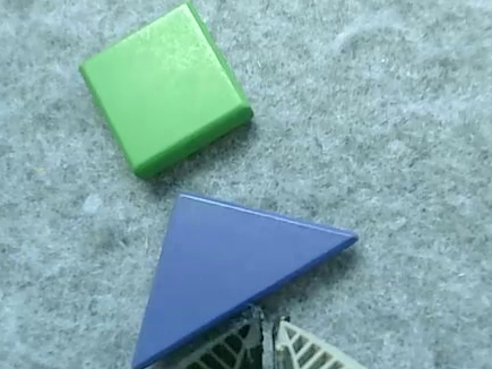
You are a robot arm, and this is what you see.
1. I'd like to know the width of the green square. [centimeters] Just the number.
3.5
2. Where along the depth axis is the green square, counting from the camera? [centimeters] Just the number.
13.4
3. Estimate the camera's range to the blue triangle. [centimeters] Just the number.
12.7
